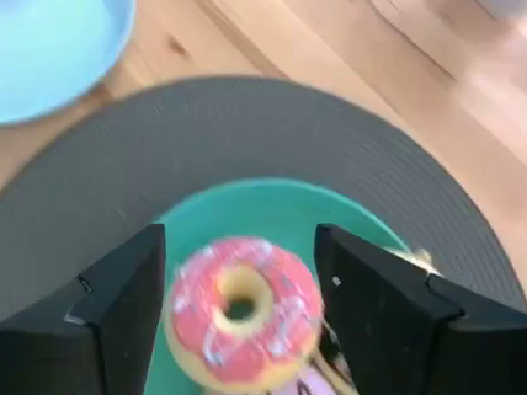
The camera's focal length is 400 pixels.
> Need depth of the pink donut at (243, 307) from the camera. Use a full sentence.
Judging by eye, the pink donut at (243, 307) is 21.9 cm from the camera.
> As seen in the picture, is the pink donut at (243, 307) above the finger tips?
No.
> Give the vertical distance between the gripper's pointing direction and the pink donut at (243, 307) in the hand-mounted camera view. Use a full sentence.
The up/down offset of the pink donut at (243, 307) from the tool axis, in the gripper's own frame, is 8.7 cm down.
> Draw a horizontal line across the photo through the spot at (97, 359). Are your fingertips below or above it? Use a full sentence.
In the photo, the fingertips are above the spot at (97, 359).
